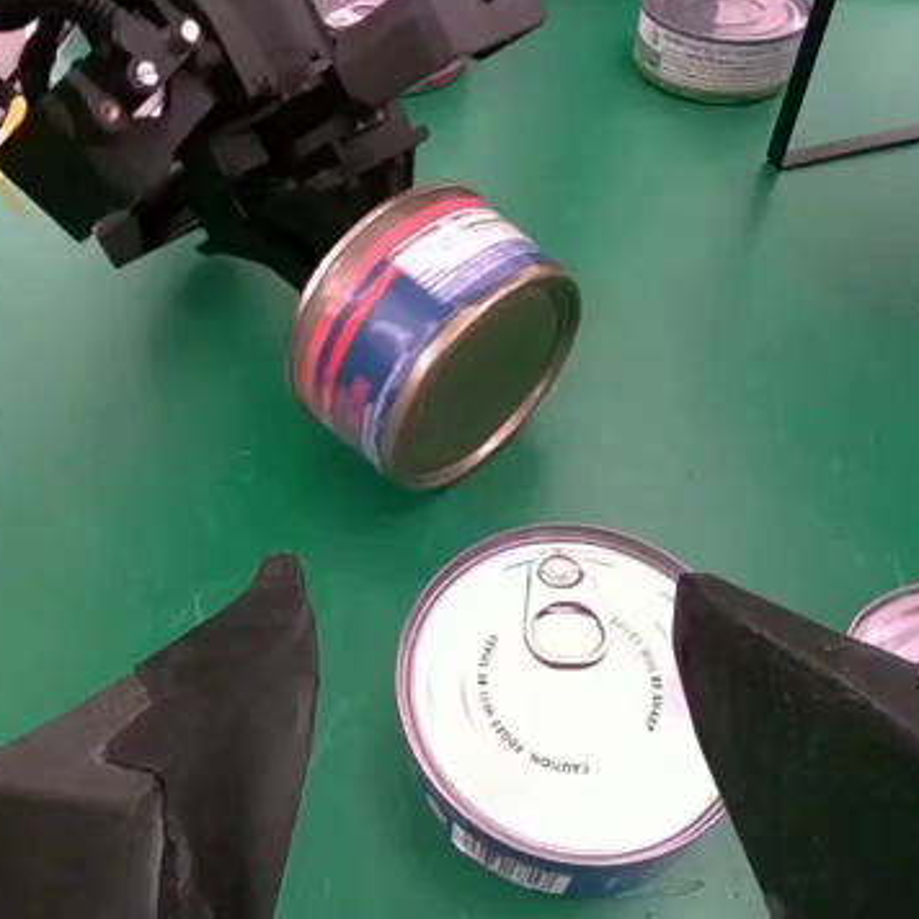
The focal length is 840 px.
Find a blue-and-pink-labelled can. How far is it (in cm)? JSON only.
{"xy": [429, 339], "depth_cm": 20.9}
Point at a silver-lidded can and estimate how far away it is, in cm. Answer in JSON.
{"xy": [558, 675], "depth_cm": 20.4}
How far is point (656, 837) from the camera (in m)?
0.177
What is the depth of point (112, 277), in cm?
35.1
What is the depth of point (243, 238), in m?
0.274
